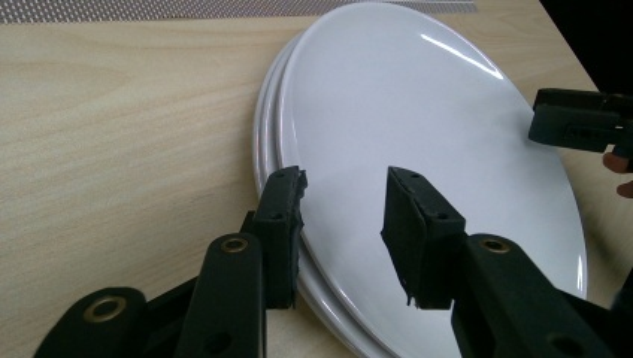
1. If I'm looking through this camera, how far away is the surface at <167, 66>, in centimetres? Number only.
14.4
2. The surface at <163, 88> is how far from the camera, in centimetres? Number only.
13.9
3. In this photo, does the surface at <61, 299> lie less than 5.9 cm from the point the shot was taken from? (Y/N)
N
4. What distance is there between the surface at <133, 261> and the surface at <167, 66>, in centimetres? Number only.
8.5
